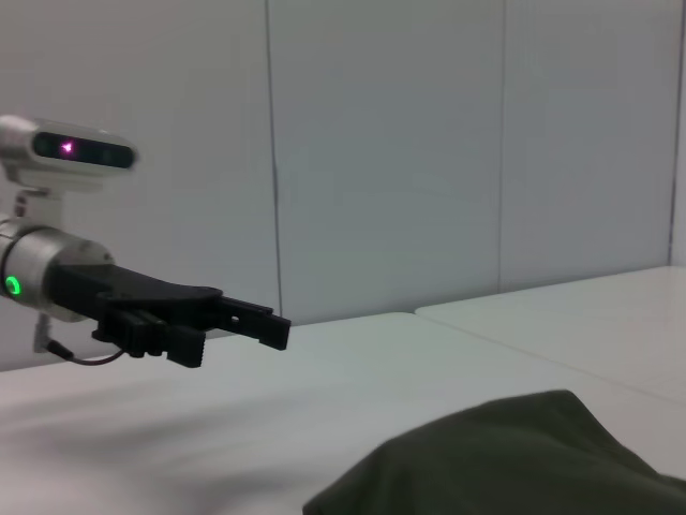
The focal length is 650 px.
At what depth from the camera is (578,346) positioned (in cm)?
77.1

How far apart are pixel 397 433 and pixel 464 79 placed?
62.1 centimetres

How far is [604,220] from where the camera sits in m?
1.155

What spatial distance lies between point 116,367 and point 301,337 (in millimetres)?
230

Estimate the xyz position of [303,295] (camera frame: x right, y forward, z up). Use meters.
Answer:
(-0.065, 0.928, -0.052)

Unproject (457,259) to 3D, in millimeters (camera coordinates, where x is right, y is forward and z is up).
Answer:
(172, 1034, 0)

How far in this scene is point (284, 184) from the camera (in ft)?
2.921

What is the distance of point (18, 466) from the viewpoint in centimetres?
51.5

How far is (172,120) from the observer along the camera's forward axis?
81.5 centimetres

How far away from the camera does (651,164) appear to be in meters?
1.180

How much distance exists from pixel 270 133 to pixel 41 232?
422 mm

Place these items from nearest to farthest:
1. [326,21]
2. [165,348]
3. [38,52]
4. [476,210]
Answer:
[165,348]
[38,52]
[326,21]
[476,210]

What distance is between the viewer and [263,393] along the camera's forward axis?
25.79 inches

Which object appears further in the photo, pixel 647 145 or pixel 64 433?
pixel 647 145

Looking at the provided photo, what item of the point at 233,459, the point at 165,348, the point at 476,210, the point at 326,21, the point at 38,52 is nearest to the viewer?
the point at 165,348

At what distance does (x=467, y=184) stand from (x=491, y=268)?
149 millimetres

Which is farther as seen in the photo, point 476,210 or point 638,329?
point 476,210

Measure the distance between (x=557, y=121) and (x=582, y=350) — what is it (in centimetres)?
46.9

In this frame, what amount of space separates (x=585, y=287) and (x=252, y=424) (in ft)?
2.351

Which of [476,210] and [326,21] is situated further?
[476,210]

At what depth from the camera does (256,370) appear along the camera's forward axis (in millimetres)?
726

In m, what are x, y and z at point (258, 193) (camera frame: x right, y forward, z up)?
(-0.122, 0.877, 0.088)

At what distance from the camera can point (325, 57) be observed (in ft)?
2.911
